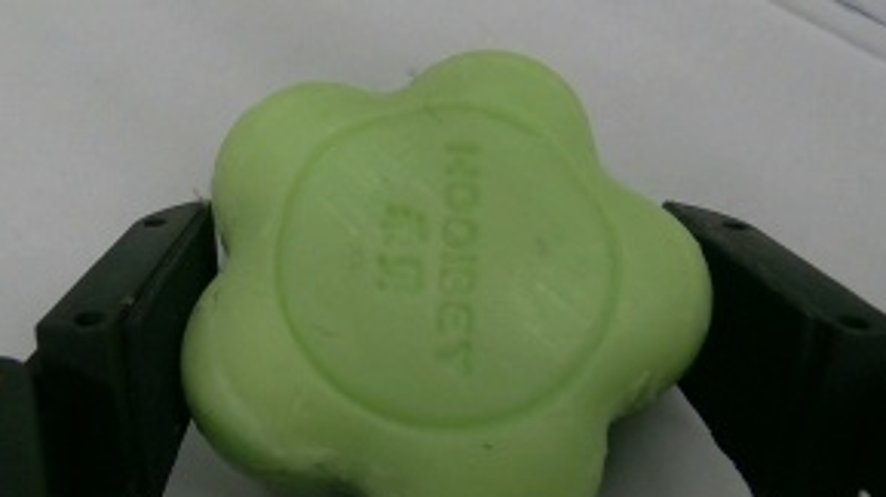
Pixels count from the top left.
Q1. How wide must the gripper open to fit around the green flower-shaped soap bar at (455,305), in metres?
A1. Approximately 0.052 metres

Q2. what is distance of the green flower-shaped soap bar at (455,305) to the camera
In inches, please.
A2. Approximately 2.6 inches

